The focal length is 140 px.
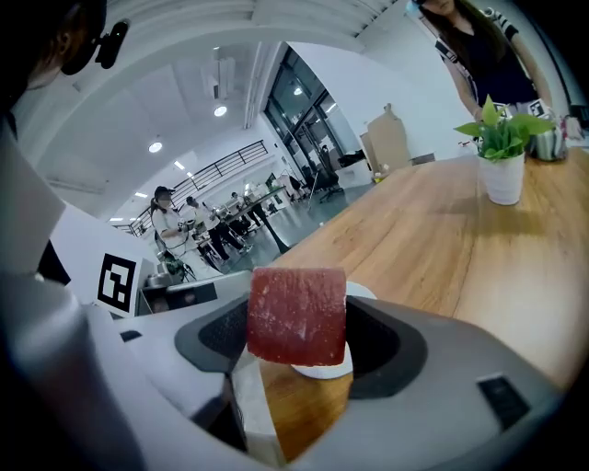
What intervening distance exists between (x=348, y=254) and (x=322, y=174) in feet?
11.006

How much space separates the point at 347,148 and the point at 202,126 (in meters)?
5.676

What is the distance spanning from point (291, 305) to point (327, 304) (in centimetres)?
2.0

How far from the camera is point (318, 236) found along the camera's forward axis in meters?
0.491

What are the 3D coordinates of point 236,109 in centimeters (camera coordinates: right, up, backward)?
(-255.7, 532.1, -462.2)

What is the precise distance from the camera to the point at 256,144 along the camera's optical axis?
528.9cm

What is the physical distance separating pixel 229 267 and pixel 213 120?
5961 millimetres

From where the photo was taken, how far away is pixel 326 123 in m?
3.398

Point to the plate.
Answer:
[325, 372]

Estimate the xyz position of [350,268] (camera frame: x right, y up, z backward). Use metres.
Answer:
(0.113, -0.075, -0.273)

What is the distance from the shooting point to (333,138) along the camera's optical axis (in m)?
3.529

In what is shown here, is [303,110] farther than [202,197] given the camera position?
No

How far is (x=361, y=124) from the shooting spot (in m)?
2.410

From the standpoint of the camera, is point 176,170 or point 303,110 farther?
point 176,170

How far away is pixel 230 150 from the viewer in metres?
5.097

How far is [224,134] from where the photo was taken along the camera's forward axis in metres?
4.852

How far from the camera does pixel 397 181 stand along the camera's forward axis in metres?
0.535

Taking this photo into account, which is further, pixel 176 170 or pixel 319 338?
pixel 176 170
